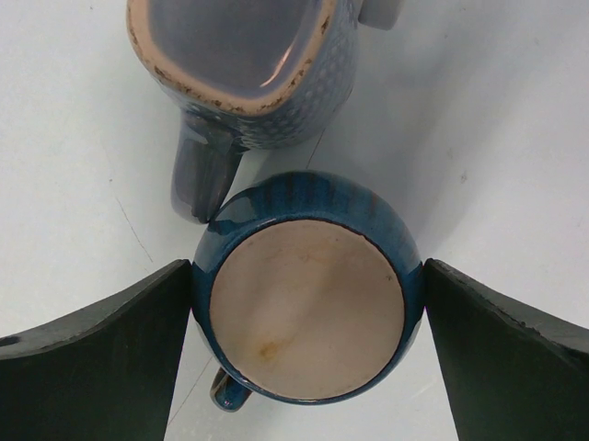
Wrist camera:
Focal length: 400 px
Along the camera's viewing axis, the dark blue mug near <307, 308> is 124 millimeters out.
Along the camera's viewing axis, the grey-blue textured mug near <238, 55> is 86 millimeters out.
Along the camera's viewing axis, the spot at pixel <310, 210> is 119 millimeters out.
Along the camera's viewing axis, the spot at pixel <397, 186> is 178 millimeters out.
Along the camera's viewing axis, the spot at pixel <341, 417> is 205 millimeters out.
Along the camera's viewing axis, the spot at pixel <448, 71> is 166 millimeters out.
